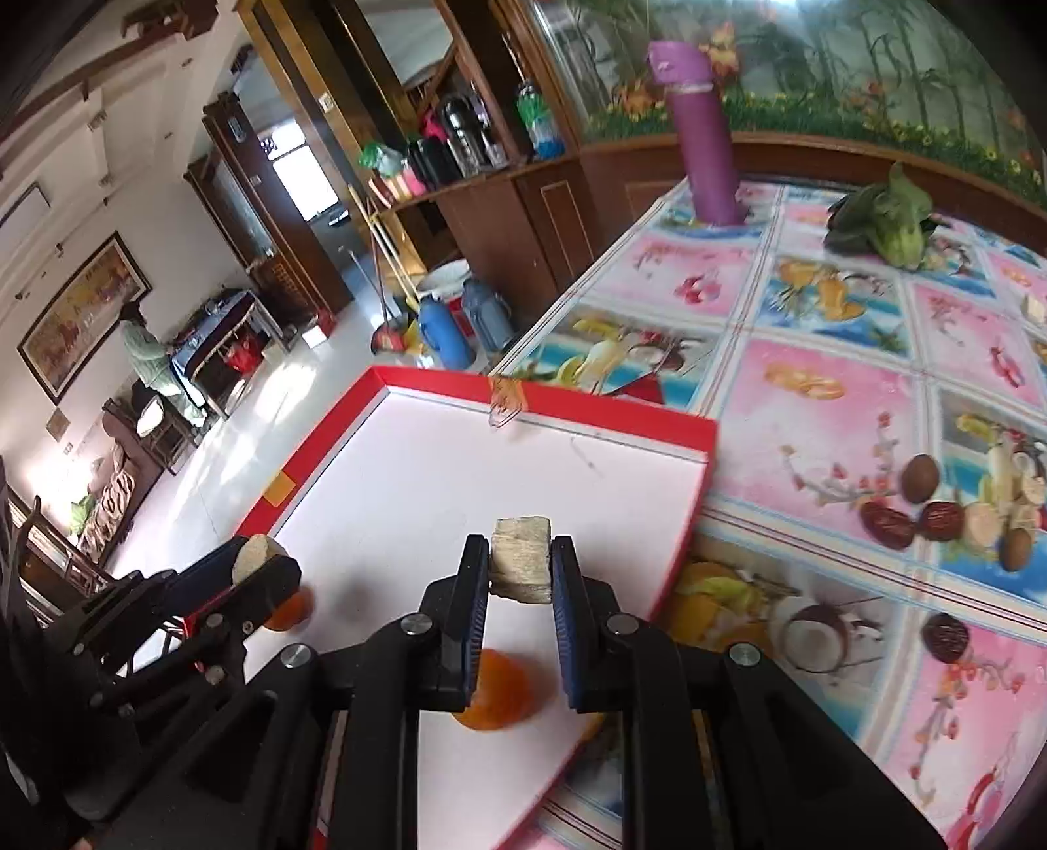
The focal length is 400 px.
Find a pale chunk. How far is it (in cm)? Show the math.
Pixel: (519, 560)
Endpoints: (520, 516), (520, 602)
Size in the image = 602 - 516 = 86 px
Real size ≈ 2.6 cm
Distance = focal length * real size / size in the image = 400 * 2.6 / 86 = 12.1 cm
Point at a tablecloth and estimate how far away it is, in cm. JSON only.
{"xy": [844, 367], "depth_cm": 19.1}
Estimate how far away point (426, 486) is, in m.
0.23
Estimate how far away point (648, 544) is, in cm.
16.4
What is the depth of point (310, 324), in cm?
295.3
